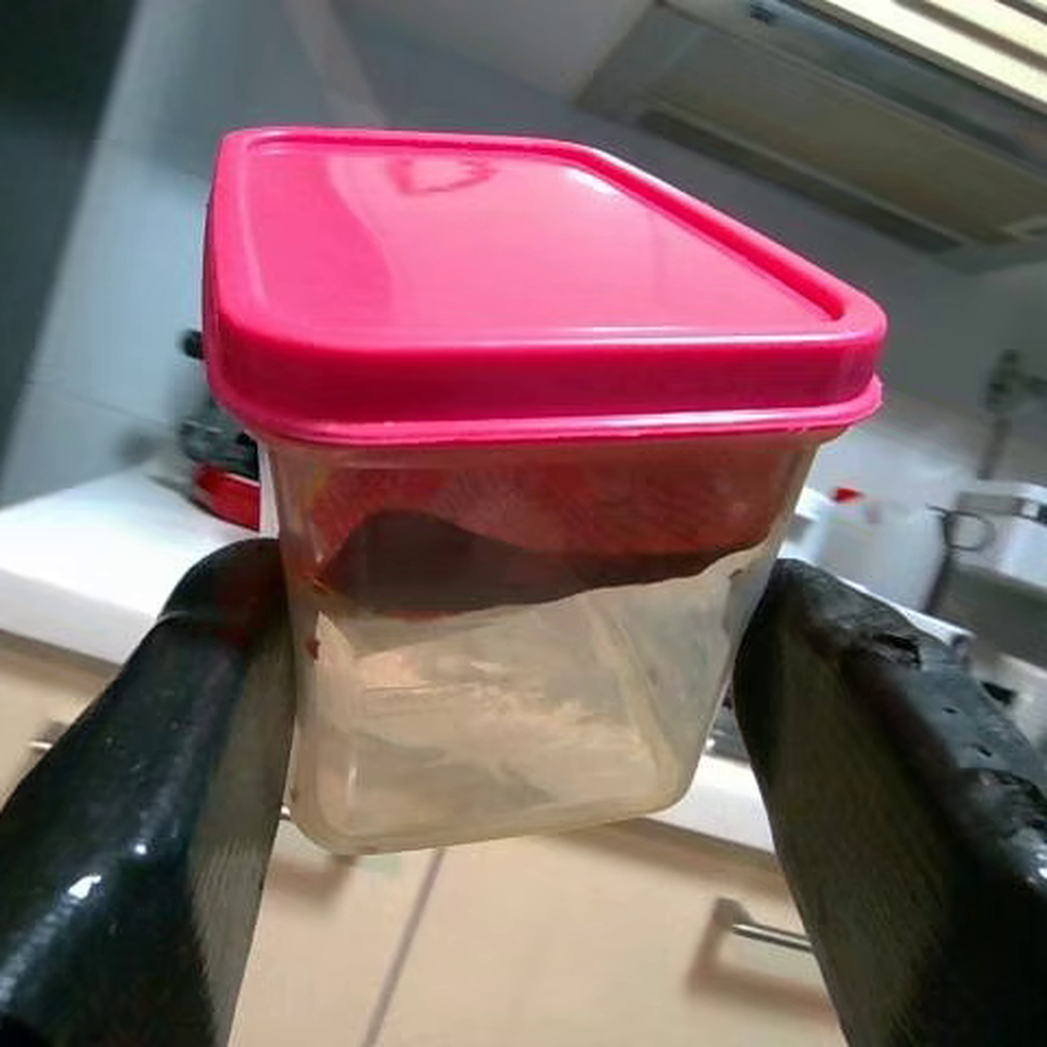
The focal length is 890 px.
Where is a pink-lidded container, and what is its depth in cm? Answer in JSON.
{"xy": [509, 502], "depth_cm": 7.5}
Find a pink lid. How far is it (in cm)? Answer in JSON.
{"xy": [522, 275], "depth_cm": 8.2}
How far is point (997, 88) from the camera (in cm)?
79.0
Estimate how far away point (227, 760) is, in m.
0.066
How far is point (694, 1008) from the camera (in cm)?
55.9
